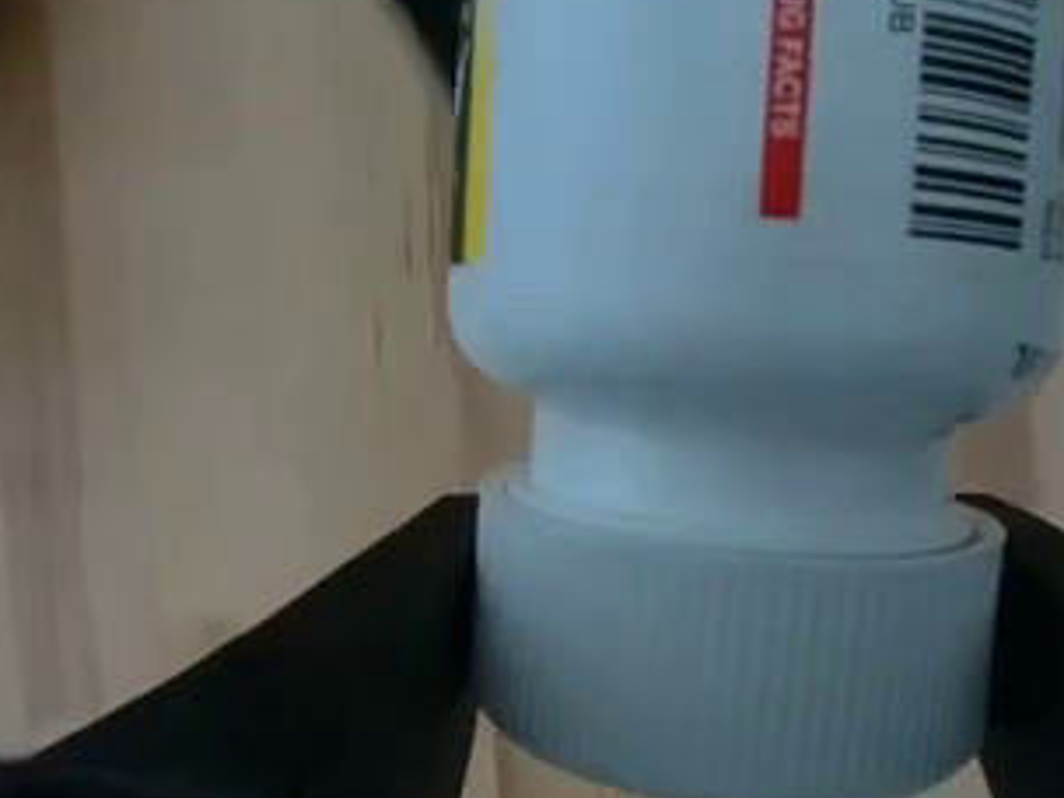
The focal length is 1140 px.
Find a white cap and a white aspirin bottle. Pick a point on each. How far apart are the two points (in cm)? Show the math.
White cap: at (733, 680), depth ≈ 7.9 cm
White aspirin bottle: at (771, 85), depth ≈ 7.4 cm
Offset across the image ≈ 4.0 cm
Depth offset = 7.9 − 7.4 = 0.5 cm
Total distance = √(offset across the image² + depth offset²) = √(4.0² + 0.5²) = 4.0 cm
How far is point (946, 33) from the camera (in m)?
0.076
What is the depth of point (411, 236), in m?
0.295
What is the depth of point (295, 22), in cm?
30.2
